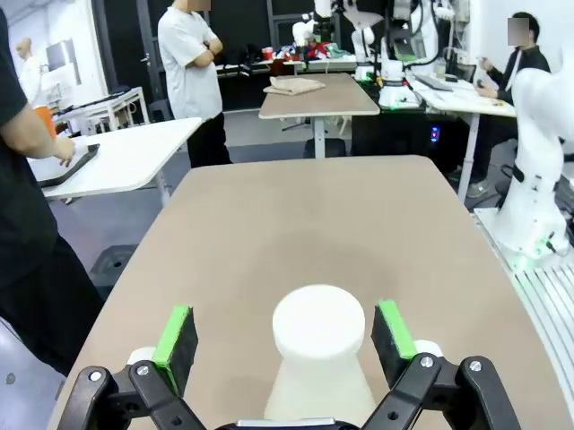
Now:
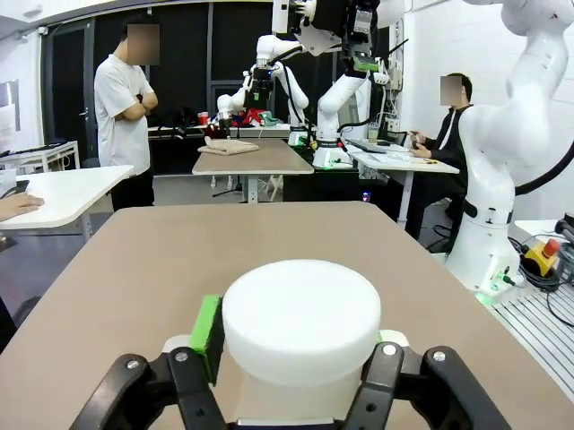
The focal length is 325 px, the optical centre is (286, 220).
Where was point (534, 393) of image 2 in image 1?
[529, 375]
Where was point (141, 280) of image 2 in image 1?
[214, 244]
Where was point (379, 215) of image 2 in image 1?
[432, 173]
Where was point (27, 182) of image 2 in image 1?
[97, 146]
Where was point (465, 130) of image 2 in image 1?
[517, 93]
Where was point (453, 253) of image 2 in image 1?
[502, 211]
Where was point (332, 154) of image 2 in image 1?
[397, 93]
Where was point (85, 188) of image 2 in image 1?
[156, 147]
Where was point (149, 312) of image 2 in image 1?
[221, 273]
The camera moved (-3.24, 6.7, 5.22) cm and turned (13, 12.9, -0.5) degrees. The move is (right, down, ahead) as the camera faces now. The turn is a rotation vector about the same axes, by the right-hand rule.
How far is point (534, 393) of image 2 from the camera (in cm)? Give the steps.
Same point in image 1: (529, 375)
Lens distortion: too large to triangulate
Depth by eye ≈ 21.8 cm
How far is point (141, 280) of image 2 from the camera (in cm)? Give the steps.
Same point in image 1: (214, 244)
Lens distortion: too large to triangulate
Depth by eye ≈ 41.1 cm
